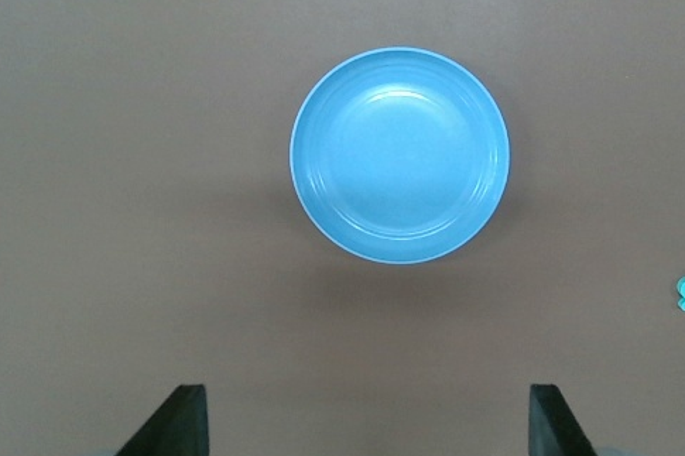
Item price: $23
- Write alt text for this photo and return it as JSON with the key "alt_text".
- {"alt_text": "Overhead view of an empty blue plate on a grey-brown surface, with dark gripper fingertips at the bottom."}
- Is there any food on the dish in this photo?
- No, the dish is empty.
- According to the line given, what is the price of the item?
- $23
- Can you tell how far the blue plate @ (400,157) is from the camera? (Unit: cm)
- approximately 51.5 cm
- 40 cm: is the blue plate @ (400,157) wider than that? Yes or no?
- no
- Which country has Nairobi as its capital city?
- Kenya
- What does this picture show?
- A round blue plate sits on a plain grey-brown surface, with two dark gripper fingers at the bottom edge and a bit of a small turquoise object at the right edge.
